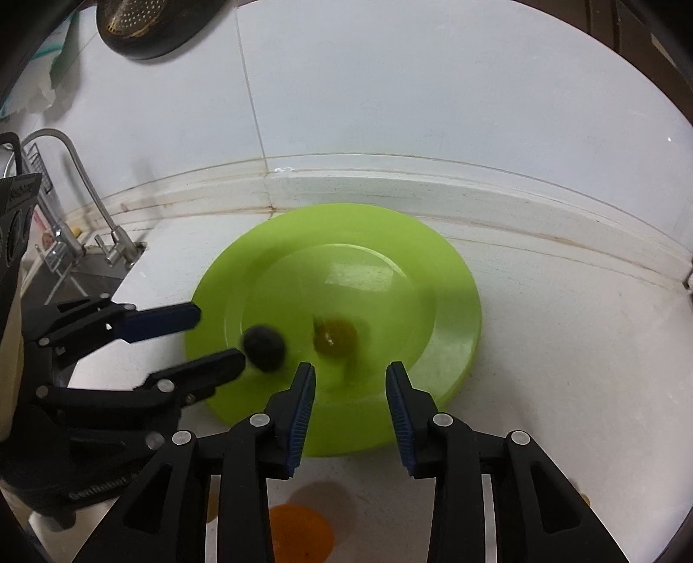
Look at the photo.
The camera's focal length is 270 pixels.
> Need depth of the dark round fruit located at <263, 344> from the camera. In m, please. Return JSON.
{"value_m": 0.152}
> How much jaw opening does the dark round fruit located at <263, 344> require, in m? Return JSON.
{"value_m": 0.031}
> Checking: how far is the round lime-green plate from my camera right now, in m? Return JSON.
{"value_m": 0.215}
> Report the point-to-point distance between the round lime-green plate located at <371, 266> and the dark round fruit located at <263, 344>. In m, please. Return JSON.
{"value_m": 0.107}
